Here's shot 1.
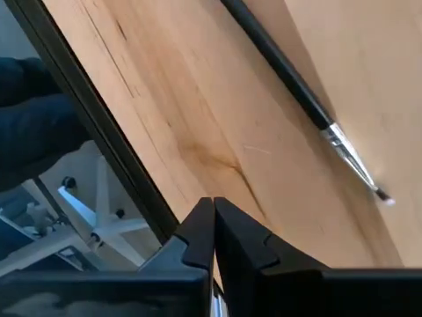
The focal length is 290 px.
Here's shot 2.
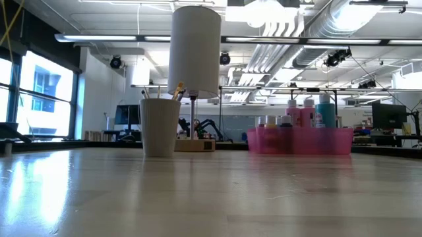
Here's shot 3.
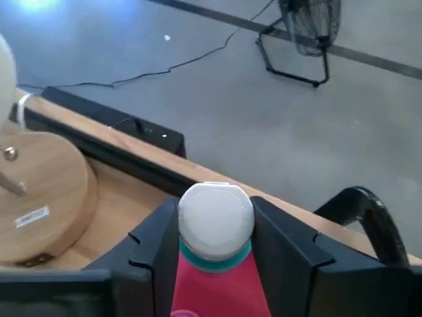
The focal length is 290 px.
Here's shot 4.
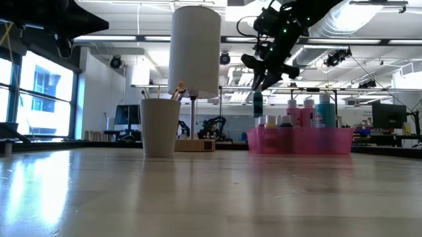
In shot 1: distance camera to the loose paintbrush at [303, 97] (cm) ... 11.2
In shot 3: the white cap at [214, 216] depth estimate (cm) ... 9.4
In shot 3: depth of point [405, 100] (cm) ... 149.2
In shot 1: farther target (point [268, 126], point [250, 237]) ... point [268, 126]
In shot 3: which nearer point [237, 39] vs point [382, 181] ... point [382, 181]
